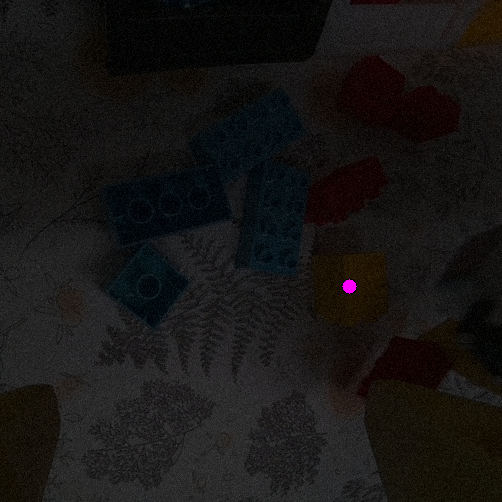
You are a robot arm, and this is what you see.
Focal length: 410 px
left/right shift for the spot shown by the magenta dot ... Right: 8.3 cm.
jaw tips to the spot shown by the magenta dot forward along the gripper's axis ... 13.6 cm.
